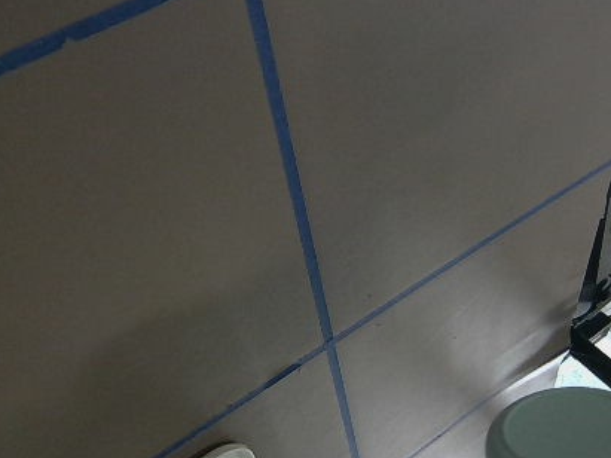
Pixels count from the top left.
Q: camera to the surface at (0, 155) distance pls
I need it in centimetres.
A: 36.7
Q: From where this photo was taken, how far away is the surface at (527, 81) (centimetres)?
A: 58.7
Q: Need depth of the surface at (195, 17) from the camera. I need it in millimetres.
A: 381
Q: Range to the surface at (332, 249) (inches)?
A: 22.7
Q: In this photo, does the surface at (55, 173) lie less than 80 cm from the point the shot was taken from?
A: yes
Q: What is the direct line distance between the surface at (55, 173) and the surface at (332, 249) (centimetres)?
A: 25.1
